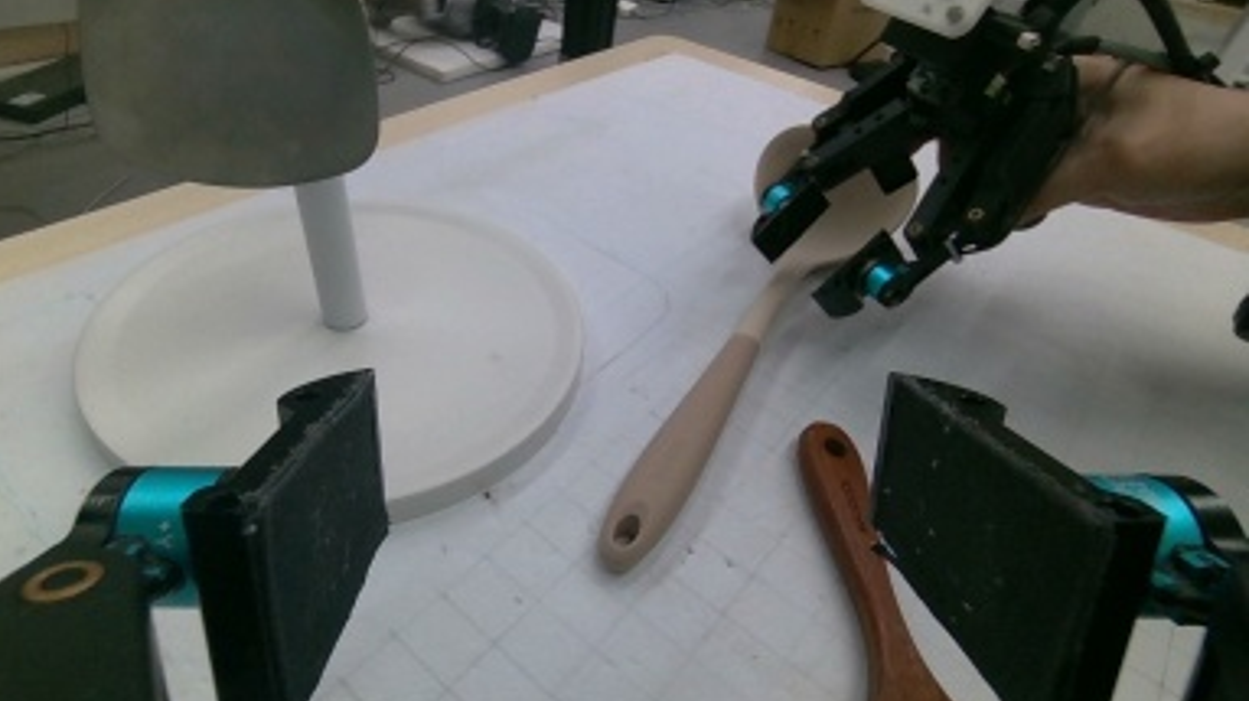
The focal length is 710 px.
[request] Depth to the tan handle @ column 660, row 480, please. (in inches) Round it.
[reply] 10 inches
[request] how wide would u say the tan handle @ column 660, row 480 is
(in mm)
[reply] 20 millimetres
